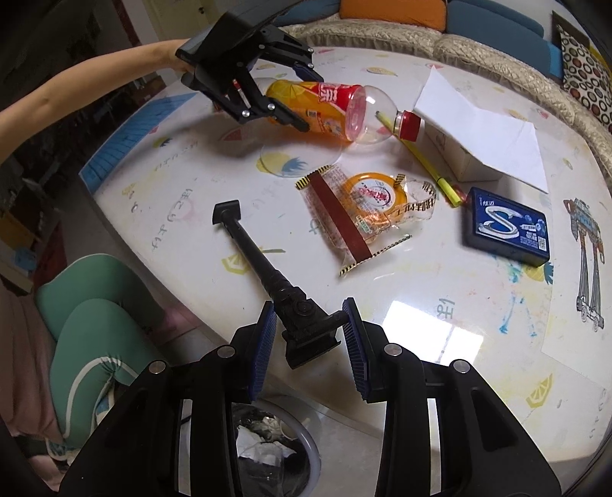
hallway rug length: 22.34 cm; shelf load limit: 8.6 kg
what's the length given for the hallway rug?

the hallway rug's length is given as 22.34 cm.

Please tell me the depth of the table located at (440,306) as seen from the camera. Use centimeters.

14 cm.

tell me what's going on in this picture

a black gripper is over a white table with a few household items on it, while someone's arm reaches in with another gripper by a bottle.

Need to know if the point at (409,292) is further from the camera than the yellow marker located at (424,161). Yes or no?

No.

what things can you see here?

there's a bottle on its side, a wrapped snack, a dark blue packet, a yellow-green pen or marker, some white paper, a black tool with a handle, two black grippers and a bin.

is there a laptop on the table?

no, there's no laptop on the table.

